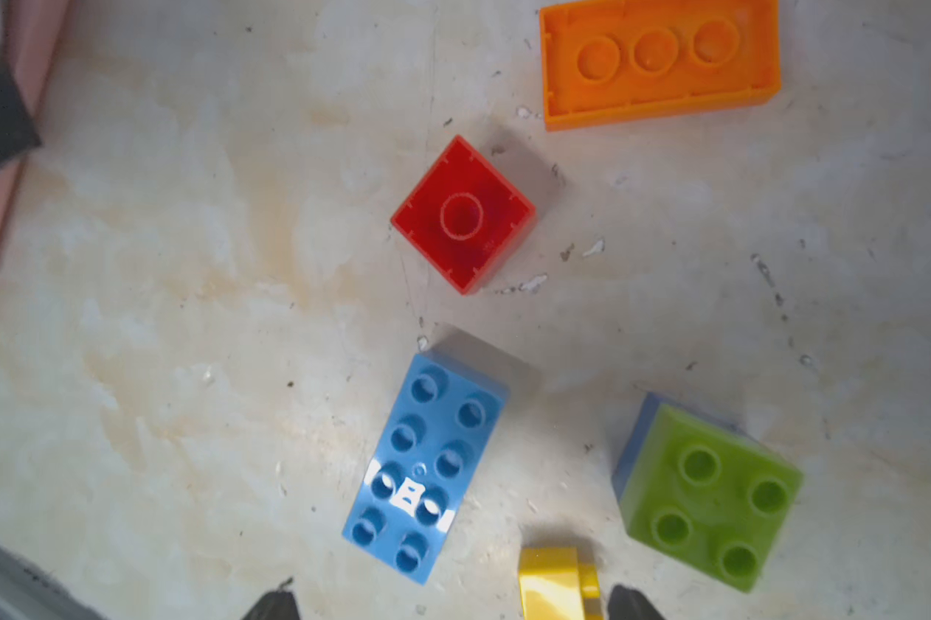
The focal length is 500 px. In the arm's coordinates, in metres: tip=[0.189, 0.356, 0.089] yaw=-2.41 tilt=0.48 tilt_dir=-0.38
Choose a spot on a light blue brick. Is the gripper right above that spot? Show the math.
Light blue brick: pixel (451, 400)
Going straight down, the gripper lands at: (507, 468)
Error right in the image ≈ -0.015 m
Error up in the image ≈ 0.025 m
Image right, in the arm's axes = (cos(yaw), sin(yaw)) = (cos(-2.41), sin(-2.41)) = (-0.744, -0.668)
Image up, in the arm's axes = (-sin(yaw), cos(yaw)) = (0.668, -0.744)
Move = error right × image right + error up × image up = -0.015 × (-0.744, -0.668) + 0.025 × (0.668, -0.744) = (0.028, -0.009) m
Target = tip + move = (0.189, 0.356) + (0.028, -0.009) = (0.217, 0.347) m
Distance to move = √(0.028² + (-0.009)²) = 0.029 m
Lined up (within 0.02 m)? 0.029 ≥ 0.02, so no
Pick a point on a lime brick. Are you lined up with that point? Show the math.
Lime brick: pixel (707, 492)
Going straight down, the gripper lands at: (507, 468)
Error right in the image ≈ 0.053 m
Error up in the image ≈ 0.010 m (measured in the arm's xy plane; from this camera angle, the point appears below the landing spot)
Image right, in the arm's axes = (cos(yaw), sin(yaw)) = (cos(-2.41), sin(-2.41)) = (-0.744, -0.668)
Image up, in the arm's axes = (-sin(yaw), cos(yaw)) = (0.668, -0.744)
Move = error right × image right + error up × image up = 0.053 × (-0.744, -0.668) + 0.010 × (0.668, -0.744) = (-0.033, -0.043) m
Target = tip + move = (0.189, 0.356) + (-0.033, -0.043) = (0.156, 0.313) m
Distance to move = √((-0.033)² + (-0.043)²) = 0.054 m
Lined up (within 0.02 m)? 0.054 ≥ 0.02, so no
